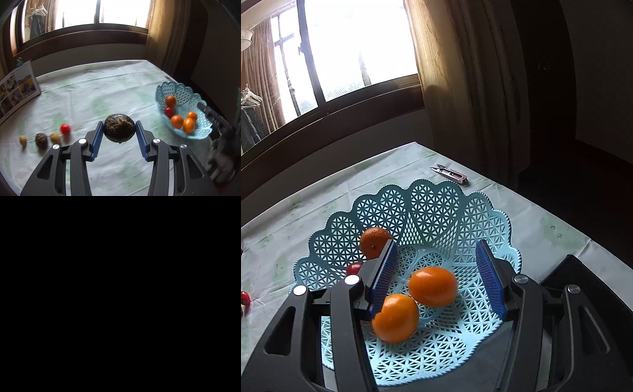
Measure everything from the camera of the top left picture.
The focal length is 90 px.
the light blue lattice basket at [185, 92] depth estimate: 0.27 m
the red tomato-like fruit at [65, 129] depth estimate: 0.17 m
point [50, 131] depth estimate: 0.17 m
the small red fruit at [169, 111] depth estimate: 0.22 m
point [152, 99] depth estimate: 0.29 m
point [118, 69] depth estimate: 0.41 m
